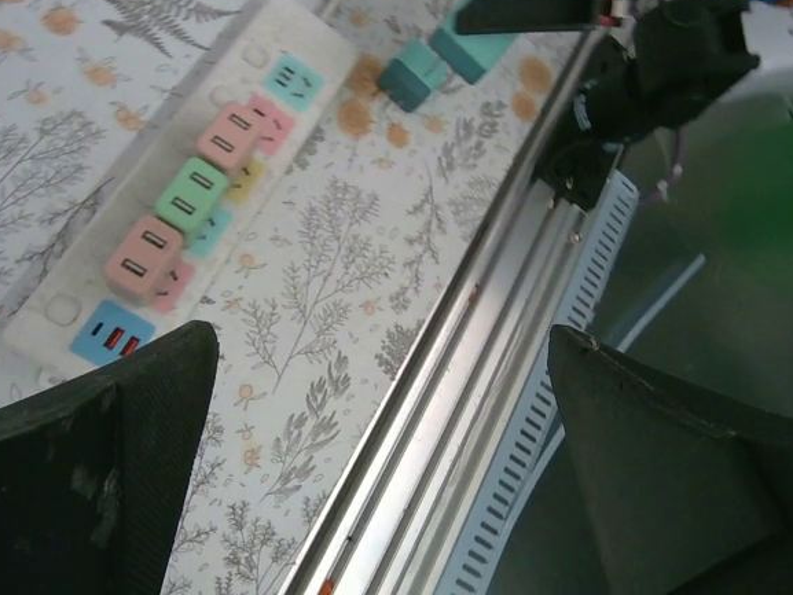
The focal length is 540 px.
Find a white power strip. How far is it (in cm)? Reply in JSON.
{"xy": [287, 65], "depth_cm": 38.4}
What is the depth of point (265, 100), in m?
0.372
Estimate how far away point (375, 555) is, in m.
0.372
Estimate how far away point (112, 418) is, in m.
0.092
